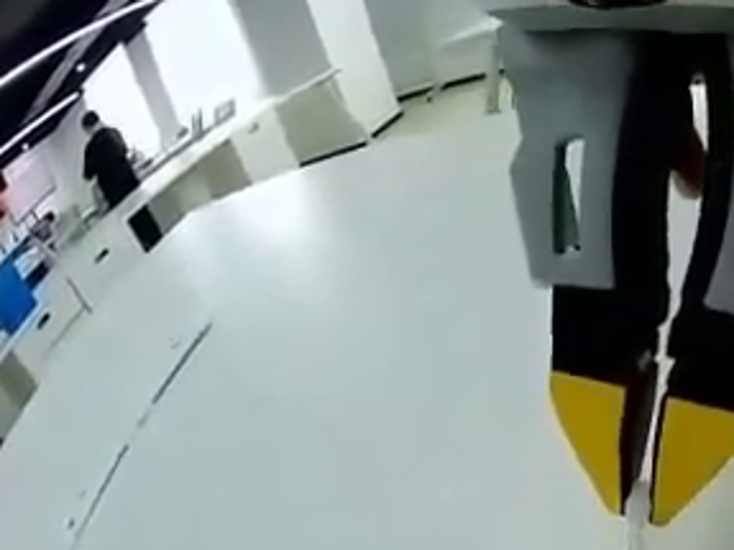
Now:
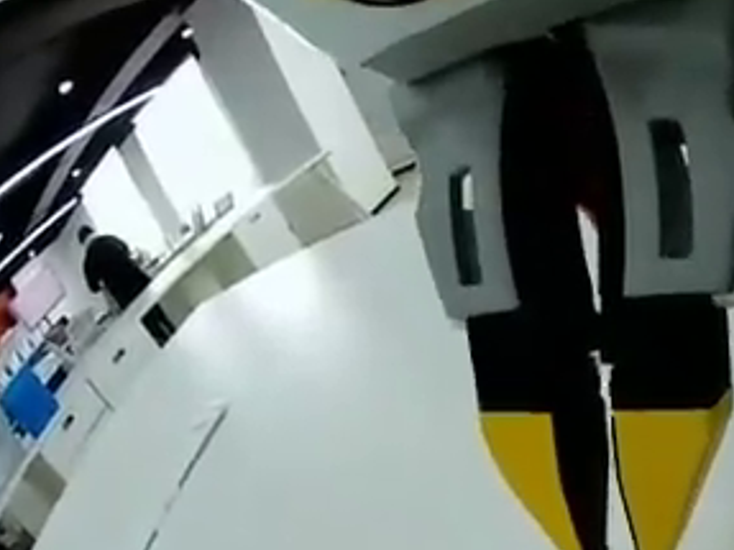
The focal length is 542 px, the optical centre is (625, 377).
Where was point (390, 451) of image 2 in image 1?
[383, 388]
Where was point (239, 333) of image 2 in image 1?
[229, 247]
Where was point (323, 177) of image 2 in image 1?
[329, 95]
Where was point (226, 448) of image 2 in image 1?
[210, 366]
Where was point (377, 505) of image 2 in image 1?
[366, 442]
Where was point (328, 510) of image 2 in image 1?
[315, 442]
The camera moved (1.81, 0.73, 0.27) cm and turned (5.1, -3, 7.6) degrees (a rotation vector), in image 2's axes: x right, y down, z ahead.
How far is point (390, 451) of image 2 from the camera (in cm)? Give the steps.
In image 1: (383, 388)
Lens distortion: too large to triangulate
Estimated depth ≈ 32.9 cm
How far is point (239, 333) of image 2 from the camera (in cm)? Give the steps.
In image 1: (229, 247)
Lens distortion: too large to triangulate
Estimated depth ≈ 66.3 cm
